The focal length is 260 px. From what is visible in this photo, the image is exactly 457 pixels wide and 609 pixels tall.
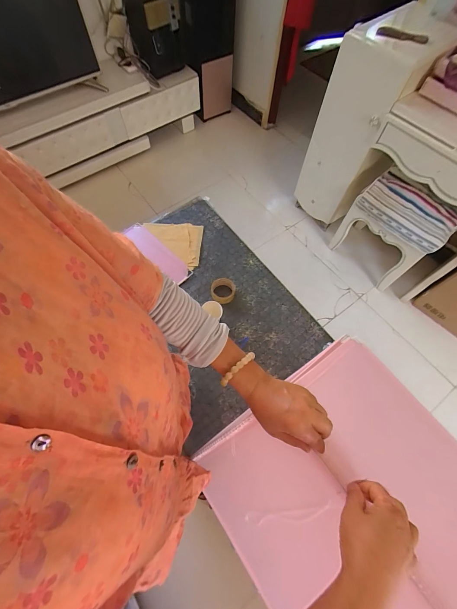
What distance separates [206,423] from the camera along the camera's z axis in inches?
32.32

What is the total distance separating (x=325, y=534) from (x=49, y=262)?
1.607 ft

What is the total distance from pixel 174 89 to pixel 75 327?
7.424ft

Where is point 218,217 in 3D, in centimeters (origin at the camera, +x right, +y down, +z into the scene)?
(-4.9, -38.3, 118.0)

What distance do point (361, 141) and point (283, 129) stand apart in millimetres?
1454

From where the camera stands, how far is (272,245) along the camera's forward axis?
1.71 meters

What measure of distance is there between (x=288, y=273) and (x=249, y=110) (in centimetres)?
151.3

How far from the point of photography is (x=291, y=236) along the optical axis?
1.73 metres

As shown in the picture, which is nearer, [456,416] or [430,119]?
[430,119]

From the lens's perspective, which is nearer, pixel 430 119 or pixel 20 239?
pixel 20 239

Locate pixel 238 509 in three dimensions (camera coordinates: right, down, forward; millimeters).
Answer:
(18, 406, 518)

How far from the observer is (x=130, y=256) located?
0.28 metres

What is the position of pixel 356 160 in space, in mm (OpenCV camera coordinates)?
(626, -711, 1348)

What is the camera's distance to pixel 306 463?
1.246ft

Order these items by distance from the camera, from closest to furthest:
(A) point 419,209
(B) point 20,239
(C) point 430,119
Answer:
(B) point 20,239
(C) point 430,119
(A) point 419,209

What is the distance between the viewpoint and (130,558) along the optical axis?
0.18m

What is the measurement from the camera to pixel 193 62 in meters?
1.80

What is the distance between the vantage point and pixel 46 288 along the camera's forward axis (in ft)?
0.58

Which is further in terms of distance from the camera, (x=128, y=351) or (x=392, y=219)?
(x=392, y=219)

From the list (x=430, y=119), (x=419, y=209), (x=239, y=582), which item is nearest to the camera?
(x=239, y=582)

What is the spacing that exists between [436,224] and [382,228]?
0.21m

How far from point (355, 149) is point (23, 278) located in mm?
1527

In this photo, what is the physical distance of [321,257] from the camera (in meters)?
1.66
